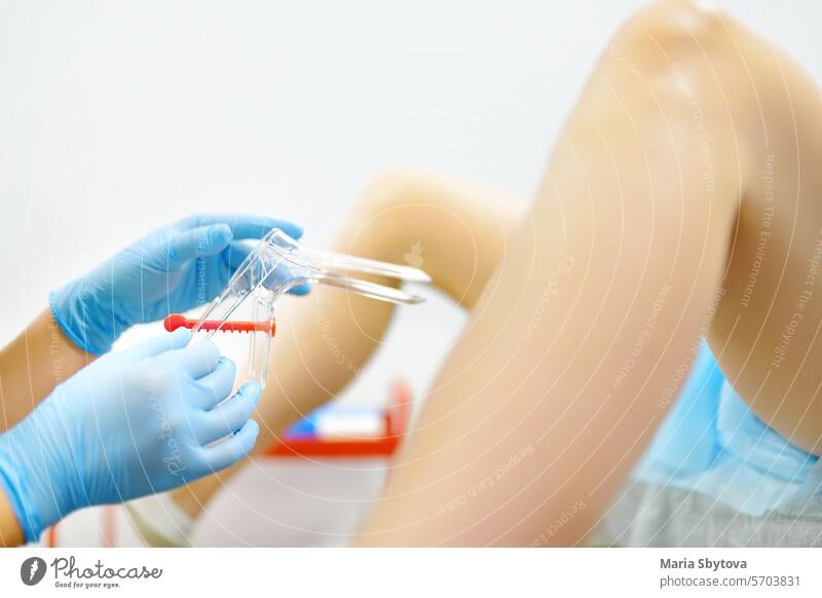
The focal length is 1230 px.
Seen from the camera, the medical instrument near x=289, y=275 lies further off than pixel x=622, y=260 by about 13.5 cm.
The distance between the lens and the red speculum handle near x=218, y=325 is 76.8 cm.
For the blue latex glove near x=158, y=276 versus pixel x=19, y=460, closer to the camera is pixel x=19, y=460.
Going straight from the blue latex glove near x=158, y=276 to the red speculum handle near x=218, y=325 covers 8.5 cm.
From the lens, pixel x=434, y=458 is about 68.3 cm away.
